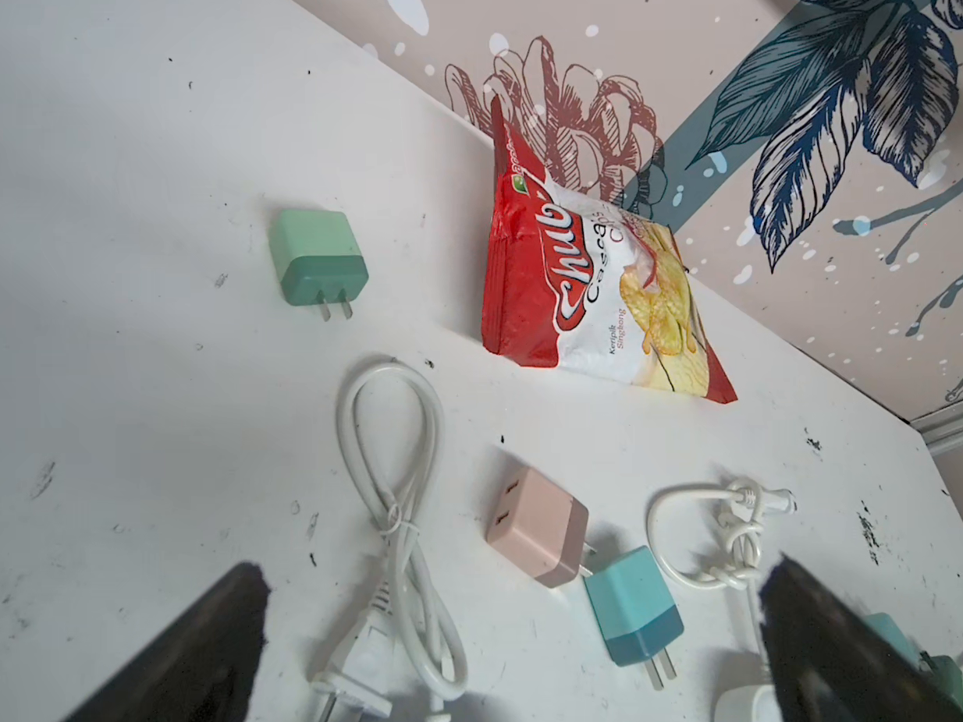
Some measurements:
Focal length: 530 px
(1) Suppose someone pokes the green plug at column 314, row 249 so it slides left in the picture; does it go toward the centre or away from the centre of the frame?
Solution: away from the centre
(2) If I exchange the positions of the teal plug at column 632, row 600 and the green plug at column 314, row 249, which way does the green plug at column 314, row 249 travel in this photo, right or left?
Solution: right
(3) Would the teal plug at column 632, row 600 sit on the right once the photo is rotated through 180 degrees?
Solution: no
